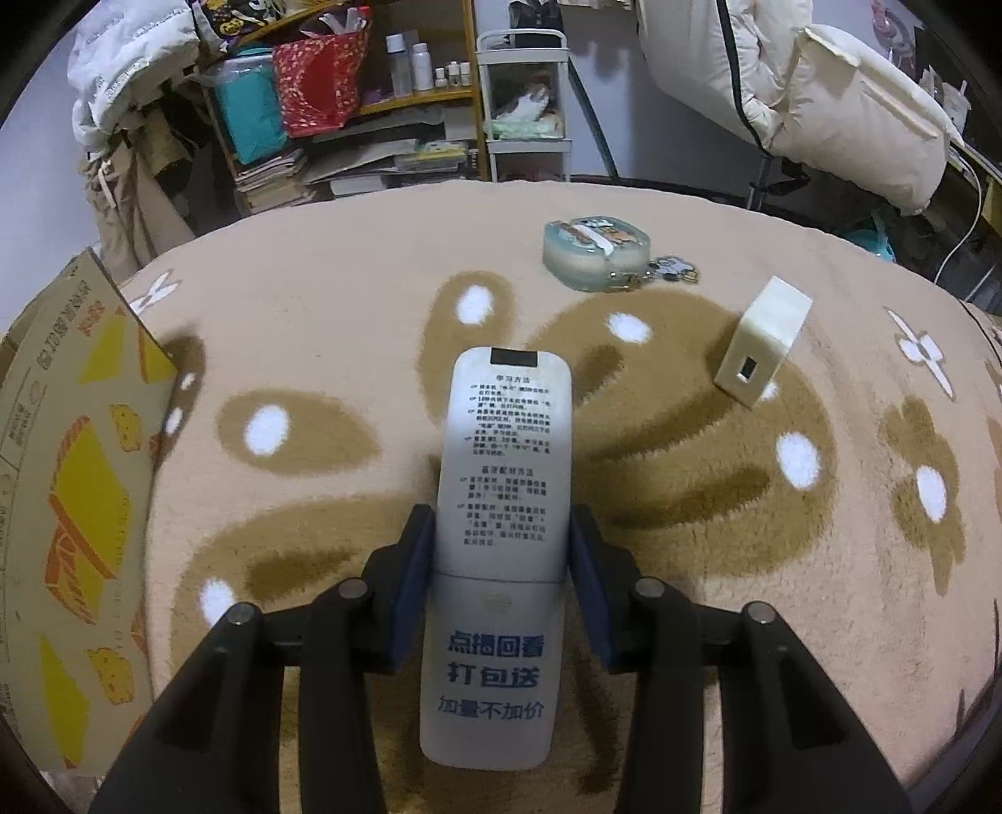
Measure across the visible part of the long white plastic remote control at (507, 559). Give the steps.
Actual size ≈ 3.7 cm
Opposite edges: (433, 555), (566, 563)
Size in pixels = √((566 - 433)² + (563 - 555)²) = 133 px
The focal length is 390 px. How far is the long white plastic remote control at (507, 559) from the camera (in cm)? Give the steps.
Distance from the camera = focal length · actual size / size in pixels = 390 · 3.7 / 133 = 10.8 cm
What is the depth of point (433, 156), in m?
0.80
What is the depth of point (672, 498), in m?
0.13
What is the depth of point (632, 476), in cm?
13.9
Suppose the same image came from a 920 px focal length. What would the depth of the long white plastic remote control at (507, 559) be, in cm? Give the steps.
Distance from the camera = focal length · actual size / size in pixels = 920 · 3.7 / 133 = 25.6 cm
